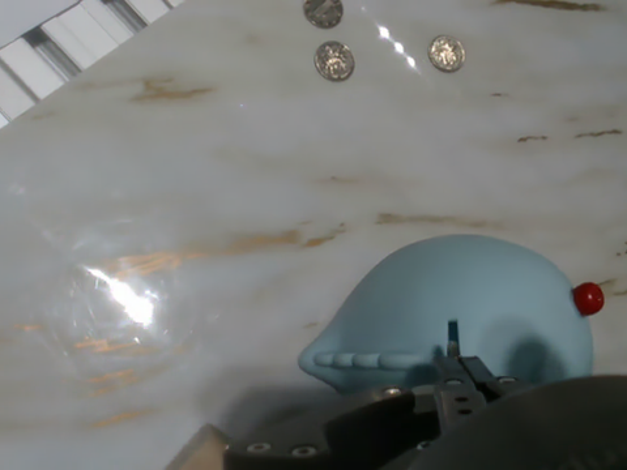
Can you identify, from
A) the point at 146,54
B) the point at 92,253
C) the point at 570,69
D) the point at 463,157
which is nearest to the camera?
the point at 92,253

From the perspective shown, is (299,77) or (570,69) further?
(570,69)

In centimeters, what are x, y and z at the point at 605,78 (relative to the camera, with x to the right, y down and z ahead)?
(20.4, -10.9, 40.1)

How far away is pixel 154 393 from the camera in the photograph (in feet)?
1.004

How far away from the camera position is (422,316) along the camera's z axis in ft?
0.812

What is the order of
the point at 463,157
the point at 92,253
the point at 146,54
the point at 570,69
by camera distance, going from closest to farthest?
the point at 92,253
the point at 146,54
the point at 463,157
the point at 570,69

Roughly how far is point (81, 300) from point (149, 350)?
0.042m

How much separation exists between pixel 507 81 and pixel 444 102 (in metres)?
0.050

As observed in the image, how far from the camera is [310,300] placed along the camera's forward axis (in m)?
0.331

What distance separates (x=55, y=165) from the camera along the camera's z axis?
1.038ft

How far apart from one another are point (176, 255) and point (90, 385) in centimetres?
7.6

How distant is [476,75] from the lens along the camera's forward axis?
38.0cm

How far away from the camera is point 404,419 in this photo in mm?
135

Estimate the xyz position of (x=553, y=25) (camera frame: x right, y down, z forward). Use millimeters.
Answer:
(166, -145, 400)

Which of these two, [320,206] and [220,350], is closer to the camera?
[220,350]

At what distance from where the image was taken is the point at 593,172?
38.6 centimetres

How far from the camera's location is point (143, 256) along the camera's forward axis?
1.040 feet

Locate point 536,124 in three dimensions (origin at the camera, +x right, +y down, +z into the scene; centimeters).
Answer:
(14.8, -7.3, 38.3)

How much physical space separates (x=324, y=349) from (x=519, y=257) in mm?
109

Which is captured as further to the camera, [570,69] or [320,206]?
[570,69]

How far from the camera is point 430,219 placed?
35.5 centimetres

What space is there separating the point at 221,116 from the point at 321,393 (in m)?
0.164

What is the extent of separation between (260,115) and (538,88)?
18.9 centimetres
